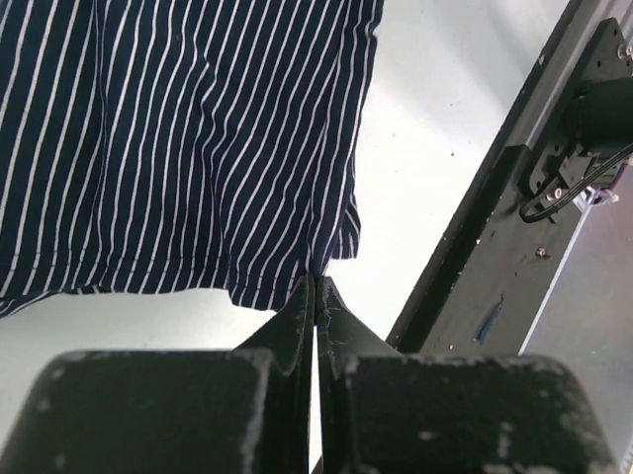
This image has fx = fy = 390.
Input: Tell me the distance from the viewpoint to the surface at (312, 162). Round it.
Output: 19 centimeters
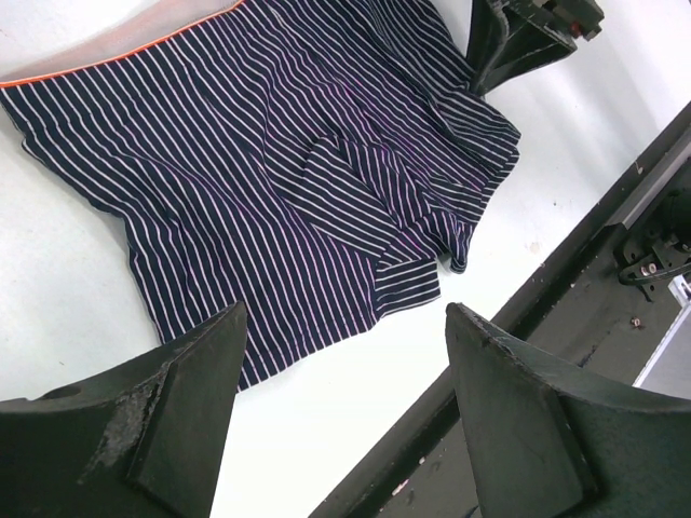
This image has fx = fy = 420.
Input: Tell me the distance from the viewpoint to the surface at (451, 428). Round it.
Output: 33 centimeters
